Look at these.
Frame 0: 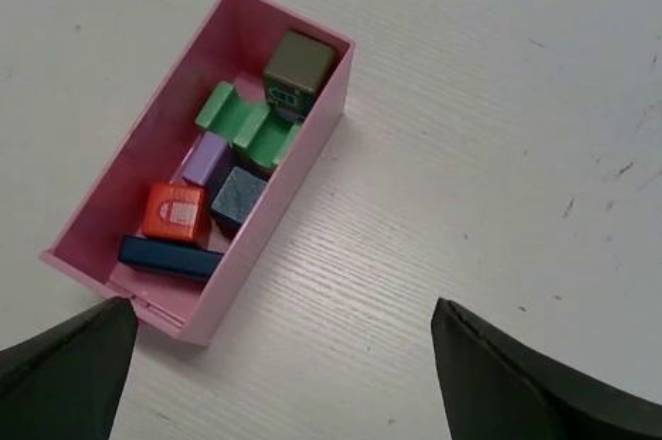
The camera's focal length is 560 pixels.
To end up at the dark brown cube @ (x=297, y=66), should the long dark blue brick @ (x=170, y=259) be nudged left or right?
Right.
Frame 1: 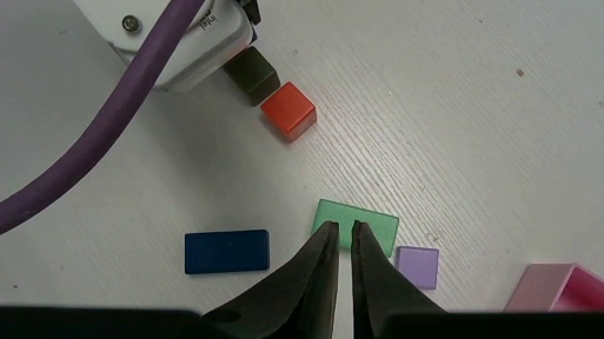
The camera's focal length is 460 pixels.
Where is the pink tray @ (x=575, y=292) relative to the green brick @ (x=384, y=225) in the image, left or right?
Right.
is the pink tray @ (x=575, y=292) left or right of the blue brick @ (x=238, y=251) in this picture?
Right.
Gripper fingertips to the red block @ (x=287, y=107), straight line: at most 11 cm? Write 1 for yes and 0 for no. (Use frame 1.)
0
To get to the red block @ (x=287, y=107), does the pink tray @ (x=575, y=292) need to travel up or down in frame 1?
Up.
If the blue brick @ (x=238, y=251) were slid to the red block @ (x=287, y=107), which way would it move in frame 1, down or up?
Up.
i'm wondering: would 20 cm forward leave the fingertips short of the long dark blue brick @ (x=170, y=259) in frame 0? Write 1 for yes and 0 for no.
0
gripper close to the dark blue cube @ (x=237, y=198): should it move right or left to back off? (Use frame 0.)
Right.
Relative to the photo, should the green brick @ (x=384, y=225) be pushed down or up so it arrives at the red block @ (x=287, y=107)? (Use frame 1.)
Up.
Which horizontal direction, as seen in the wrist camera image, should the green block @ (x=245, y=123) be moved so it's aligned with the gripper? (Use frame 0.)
Right.
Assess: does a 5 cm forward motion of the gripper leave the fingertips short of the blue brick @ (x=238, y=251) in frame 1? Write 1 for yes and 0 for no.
1
